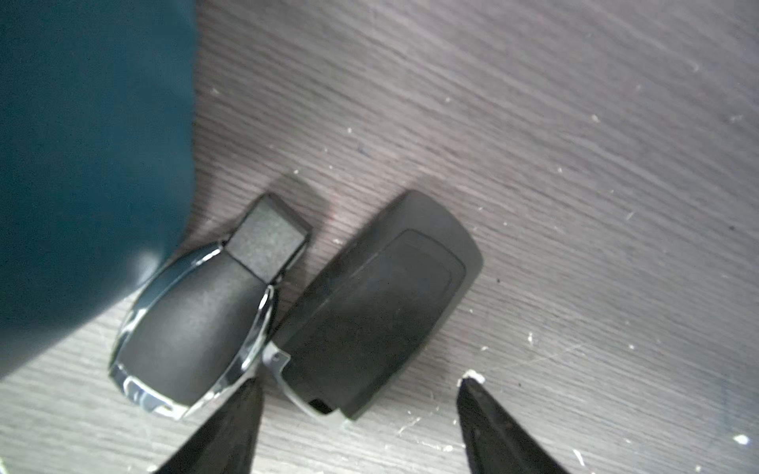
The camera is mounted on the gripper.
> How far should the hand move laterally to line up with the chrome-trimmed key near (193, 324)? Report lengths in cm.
5.0 cm to the left.
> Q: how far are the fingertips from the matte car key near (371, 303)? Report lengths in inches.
1.5 in from the fingertips.
